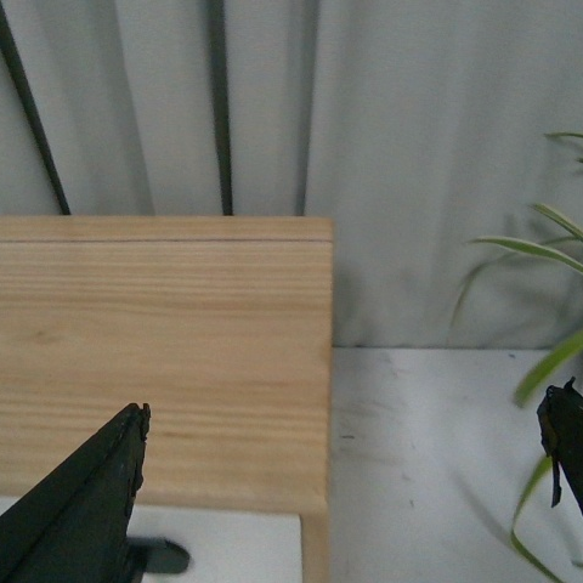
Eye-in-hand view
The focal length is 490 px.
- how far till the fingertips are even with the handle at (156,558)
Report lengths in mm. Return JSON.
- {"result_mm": 54}
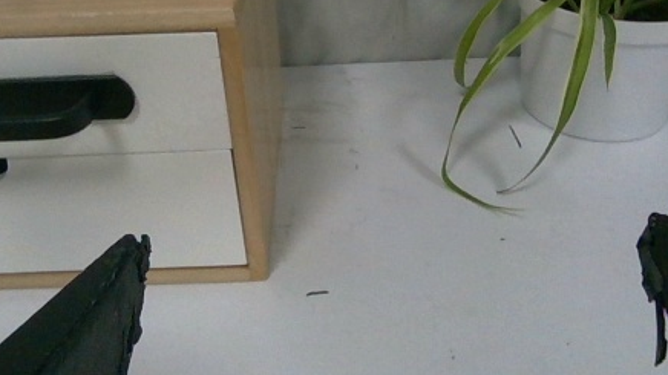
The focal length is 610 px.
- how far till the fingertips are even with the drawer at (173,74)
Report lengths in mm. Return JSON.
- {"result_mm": 231}
